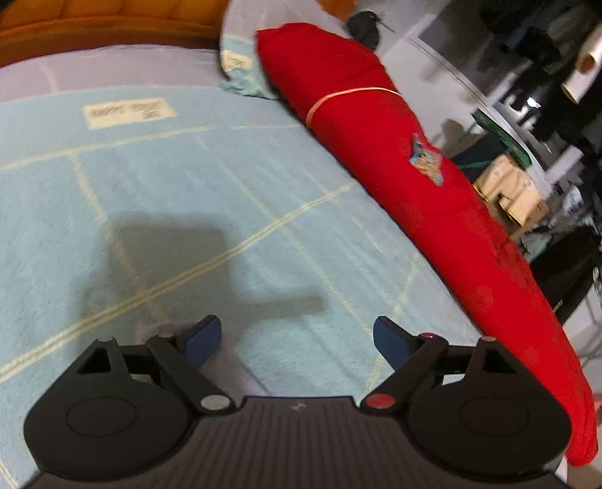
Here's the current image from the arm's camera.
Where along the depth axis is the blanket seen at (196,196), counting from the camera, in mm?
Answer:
~220 mm.
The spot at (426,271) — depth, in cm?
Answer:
~39.6 cm.
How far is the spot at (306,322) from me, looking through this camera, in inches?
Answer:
~8.1 in.
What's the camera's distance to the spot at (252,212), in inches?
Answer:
~9.8 in.
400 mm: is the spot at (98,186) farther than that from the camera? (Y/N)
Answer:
N.
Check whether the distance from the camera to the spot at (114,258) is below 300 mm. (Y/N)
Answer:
Y.
